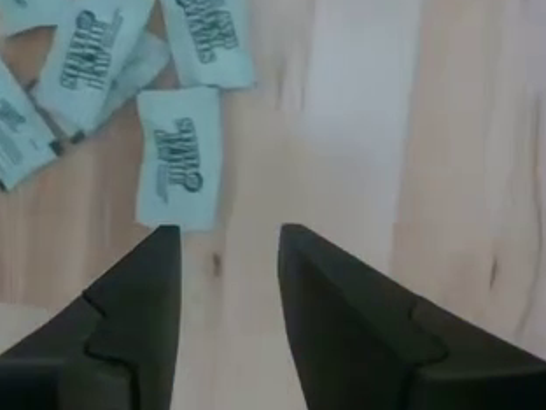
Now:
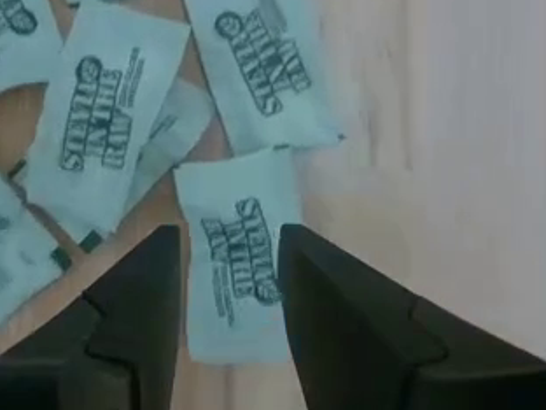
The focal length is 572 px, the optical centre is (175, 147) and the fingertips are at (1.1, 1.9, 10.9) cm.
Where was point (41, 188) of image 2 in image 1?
[47, 98]
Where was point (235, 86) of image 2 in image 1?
[185, 41]
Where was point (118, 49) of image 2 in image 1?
[106, 8]
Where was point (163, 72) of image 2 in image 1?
[135, 27]
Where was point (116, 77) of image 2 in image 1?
[103, 27]
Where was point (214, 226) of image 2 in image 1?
[161, 135]
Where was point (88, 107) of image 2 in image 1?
[82, 45]
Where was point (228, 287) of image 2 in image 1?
[166, 177]
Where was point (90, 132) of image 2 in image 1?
[82, 62]
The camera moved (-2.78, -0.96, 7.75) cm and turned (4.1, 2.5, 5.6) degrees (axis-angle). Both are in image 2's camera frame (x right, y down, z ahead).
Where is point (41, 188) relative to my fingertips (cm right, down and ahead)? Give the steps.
In image 1: (47, 98)
Lens distortion: small
With the camera's turn undone = (47, 98) rotated by (-4.1, -2.5, -5.6) degrees = (19, 153)
Disparity in y = 153 − 188 = -35 px
Pixels from centre = 153 − 147 = 6 px
Depth = (focal length × move down − pixels from centre × move ahead) ÷ disparity = (572 × (-0.96) − 6 × 7.75) ÷ (-35) = (-549.12 − 46.5) ÷ (-35) = -595.62 ÷ (-35) = 17.0 cm
Right of the camera = (x − centre x) × depth ÷ focal length = (41 − 175) × 17.0 ÷ 572 = -4.0 cm
Down from the camera = (y − centre y) × depth ÷ focal length = (188 − 147) × 17.0 ÷ 572 = 1.2 cm
Offset = (right, down, depth) − fingertips = (-4.0, 1.2, 17.0) − (1.1, 1.9, 10.9) = (-5.1, -0.7, 6.1) cm
Between the fingers? no
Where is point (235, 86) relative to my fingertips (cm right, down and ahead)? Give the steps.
In image 1: (185, 41)
Lens distortion: small
With the camera's turn undone = (185, 41) rotated by (-4.1, -2.5, -5.6) degrees = (152, 83)
Disparity in x = 152 − 235 = -83 px
Pixels from centre = 152 − 175 = -23 px
Depth = (focal length × move right − pixels from centre × move ahead) ÷ disparity = (572 × (-2.78) − (-23) × 7.75) ÷ (-83) = (-1590.16 − (-178.25)) ÷ (-83) = -1411.91 ÷ (-83) = 17.0 cm
Right of the camera = (x − centre x) × depth ÷ focal length = (235 − 175) × 17.0 ÷ 572 = 1.8 cm
Down from the camera = (y − centre y) × depth ÷ focal length = (86 − 147) × 17.0 ÷ 572 = -1.8 cm
Offset = (right, down, depth) − fingertips = (1.8, -1.8, 17.0) − (1.1, 1.9, 10.9) = (0.7, -3.7, 6.1) cm
Between the fingers? no
